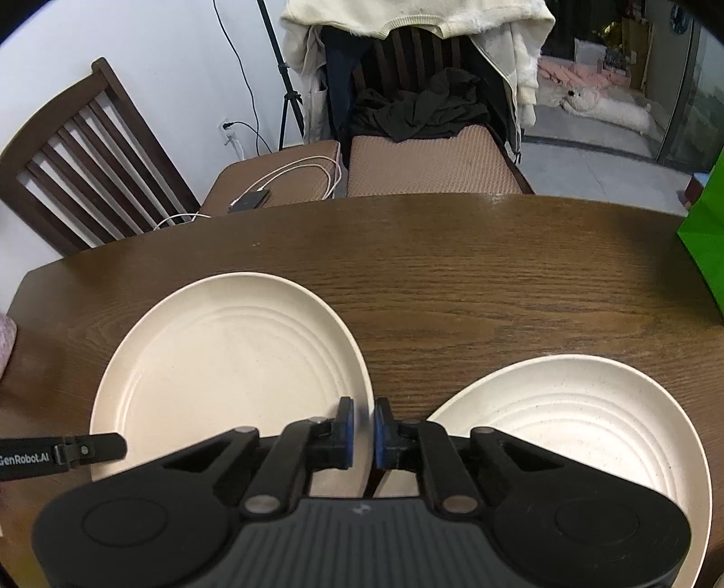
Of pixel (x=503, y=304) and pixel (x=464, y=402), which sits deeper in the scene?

pixel (x=503, y=304)

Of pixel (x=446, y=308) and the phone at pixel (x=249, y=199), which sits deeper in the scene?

the phone at pixel (x=249, y=199)

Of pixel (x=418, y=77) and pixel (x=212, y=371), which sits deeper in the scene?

pixel (x=418, y=77)

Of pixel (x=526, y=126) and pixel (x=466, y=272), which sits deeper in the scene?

pixel (x=526, y=126)

